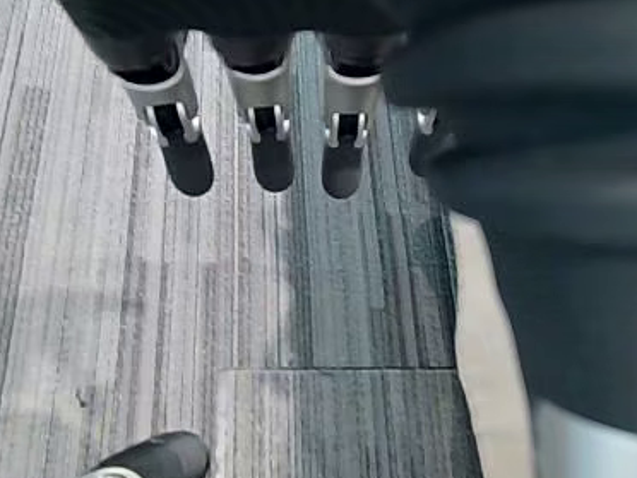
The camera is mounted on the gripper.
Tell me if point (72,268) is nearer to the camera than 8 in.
no
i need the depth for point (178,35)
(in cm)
11.9 cm
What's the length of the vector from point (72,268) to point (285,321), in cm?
21.7 cm
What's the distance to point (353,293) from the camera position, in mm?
573 mm
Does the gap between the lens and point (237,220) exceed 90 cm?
no
